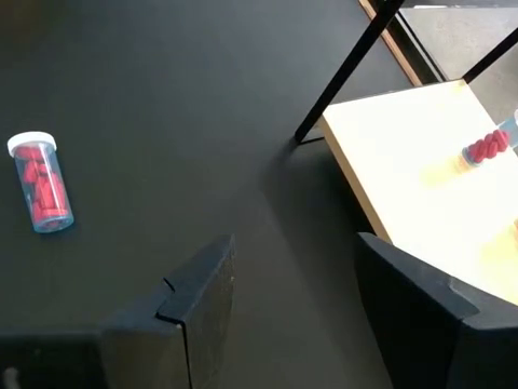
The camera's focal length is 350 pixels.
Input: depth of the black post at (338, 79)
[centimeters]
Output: Looks like 25.3 cm.
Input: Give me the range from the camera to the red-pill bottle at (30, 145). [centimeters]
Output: About 22.3 cm.
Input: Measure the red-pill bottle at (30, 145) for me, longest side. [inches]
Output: Best guess, 2.6 in.
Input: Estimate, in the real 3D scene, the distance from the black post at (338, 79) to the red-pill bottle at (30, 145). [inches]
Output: I get 8.3 in.
